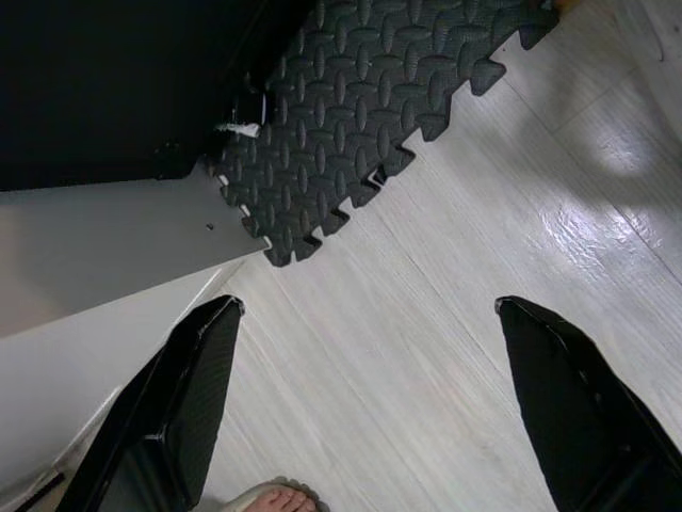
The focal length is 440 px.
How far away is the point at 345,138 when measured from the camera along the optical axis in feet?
1.688

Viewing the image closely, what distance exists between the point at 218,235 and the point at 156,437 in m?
0.537

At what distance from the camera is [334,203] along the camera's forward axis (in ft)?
1.816

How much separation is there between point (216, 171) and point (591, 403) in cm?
61.7

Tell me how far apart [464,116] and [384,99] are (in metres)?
0.090

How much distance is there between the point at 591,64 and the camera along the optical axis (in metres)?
0.415

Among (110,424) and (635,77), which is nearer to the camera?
(110,424)

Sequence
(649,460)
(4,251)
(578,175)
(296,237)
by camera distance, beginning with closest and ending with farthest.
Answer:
(649,460)
(4,251)
(578,175)
(296,237)

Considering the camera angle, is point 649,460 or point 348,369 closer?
point 649,460

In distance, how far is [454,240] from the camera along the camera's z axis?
0.513 m

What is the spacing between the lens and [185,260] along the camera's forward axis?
0.509m

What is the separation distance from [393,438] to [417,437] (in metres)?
0.037

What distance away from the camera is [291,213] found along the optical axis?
0.588 m

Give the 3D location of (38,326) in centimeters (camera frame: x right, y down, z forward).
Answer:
(-24.7, 5.8, 34.9)

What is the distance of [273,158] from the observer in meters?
0.571

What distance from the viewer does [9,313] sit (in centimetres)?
33.8

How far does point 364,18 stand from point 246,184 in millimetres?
264

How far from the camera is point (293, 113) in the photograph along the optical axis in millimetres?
535

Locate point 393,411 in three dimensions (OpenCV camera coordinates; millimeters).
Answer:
(68, 216, 603)

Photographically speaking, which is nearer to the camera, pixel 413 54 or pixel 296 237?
pixel 413 54

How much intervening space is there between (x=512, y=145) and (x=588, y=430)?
1.445ft

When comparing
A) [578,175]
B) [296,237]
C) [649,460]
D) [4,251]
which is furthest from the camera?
[296,237]

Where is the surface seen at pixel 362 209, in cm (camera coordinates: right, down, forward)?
(2.3, -5.8, 55.8)
